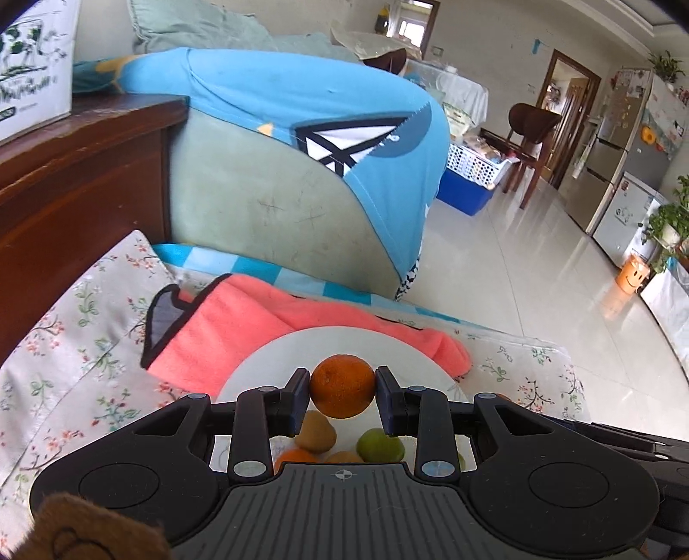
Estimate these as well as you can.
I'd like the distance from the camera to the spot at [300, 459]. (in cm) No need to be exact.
Approx. 17 centimeters.
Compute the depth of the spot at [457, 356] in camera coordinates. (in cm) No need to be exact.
Approx. 29 centimeters.
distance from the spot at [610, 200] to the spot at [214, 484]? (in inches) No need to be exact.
Approx. 126 inches.
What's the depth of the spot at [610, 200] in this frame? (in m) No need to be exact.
Approx. 2.01 meters.
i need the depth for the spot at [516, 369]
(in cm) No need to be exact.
Approx. 32 centimeters.
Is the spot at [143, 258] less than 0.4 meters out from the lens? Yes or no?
Yes.
